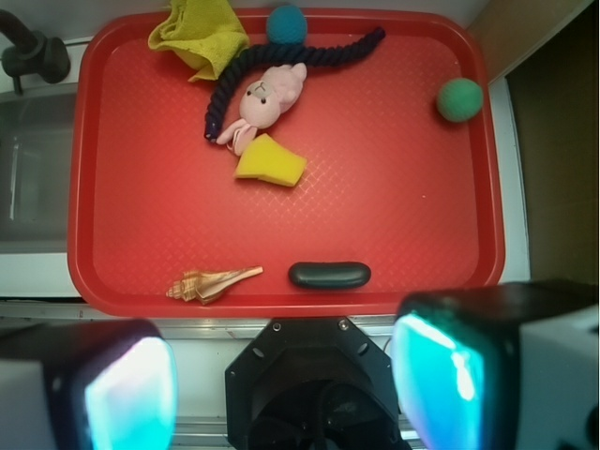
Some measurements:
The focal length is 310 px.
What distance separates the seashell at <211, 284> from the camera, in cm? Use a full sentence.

The range from the camera to the seashell at <211, 284> is 26.9 cm.

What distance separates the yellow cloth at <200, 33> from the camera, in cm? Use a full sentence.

The range from the camera to the yellow cloth at <200, 33> is 27.5 cm.

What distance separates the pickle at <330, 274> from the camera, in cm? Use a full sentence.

The range from the camera to the pickle at <330, 274> is 26.8 cm.

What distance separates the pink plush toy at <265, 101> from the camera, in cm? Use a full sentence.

The range from the camera to the pink plush toy at <265, 101> is 27.1 cm.

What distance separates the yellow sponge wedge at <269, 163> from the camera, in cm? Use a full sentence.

The range from the camera to the yellow sponge wedge at <269, 163> is 27.5 cm.

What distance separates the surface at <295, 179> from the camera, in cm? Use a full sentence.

The range from the camera to the surface at <295, 179> is 27.8 cm.

